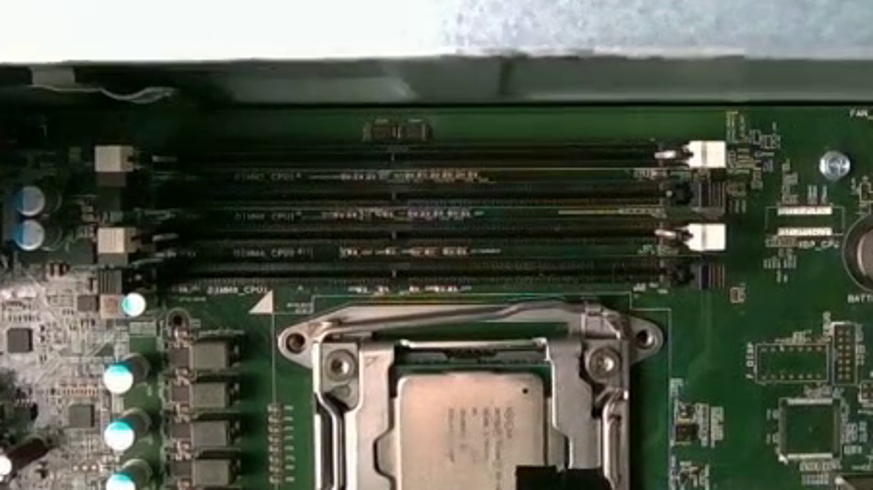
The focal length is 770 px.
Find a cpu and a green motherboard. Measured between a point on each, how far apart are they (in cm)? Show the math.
Cpu: at (474, 448), depth ≈ 19.9 cm
Green motherboard: at (792, 371), depth ≈ 20.8 cm
Gap in the image plane ≈ 8.9 cm
Depth gap = 20.8 − 19.9 = 0.9 cm
Straight-line distance = √(gap in the image plane² + depth gap²) = √(8.9² + 0.9²) = 8.9 cm
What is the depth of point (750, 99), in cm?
20.3
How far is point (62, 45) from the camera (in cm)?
5.7
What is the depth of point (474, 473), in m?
0.199
